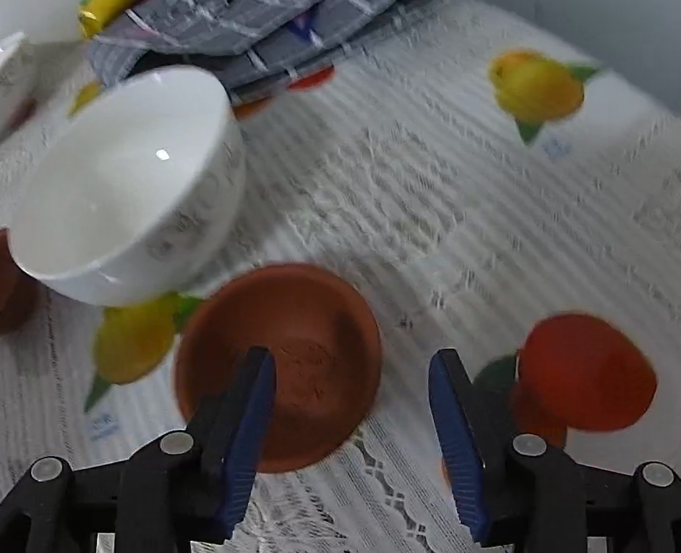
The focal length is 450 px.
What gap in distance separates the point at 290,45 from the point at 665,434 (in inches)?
11.18

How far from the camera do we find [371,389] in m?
0.128

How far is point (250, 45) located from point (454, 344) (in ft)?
0.721

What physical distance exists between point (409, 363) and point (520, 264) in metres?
0.059

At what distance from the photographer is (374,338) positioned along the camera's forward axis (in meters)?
0.135

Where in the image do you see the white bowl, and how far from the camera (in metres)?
(132, 188), 0.221 metres

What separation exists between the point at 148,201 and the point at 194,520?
0.631 ft

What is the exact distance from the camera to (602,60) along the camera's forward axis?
327 mm

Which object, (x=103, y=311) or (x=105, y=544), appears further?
(x=103, y=311)

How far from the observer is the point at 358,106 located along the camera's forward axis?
0.234m

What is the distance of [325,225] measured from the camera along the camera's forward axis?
0.646 ft

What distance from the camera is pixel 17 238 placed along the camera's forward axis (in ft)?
0.539

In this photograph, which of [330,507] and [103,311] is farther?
[103,311]

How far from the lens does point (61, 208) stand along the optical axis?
0.640 ft

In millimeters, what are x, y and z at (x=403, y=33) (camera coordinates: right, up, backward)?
(41, 161, -264)

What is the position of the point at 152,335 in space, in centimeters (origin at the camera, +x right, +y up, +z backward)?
(-8.5, -2.8, -18.9)

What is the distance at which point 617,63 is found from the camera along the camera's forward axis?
0.312 m

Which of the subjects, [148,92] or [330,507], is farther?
[148,92]
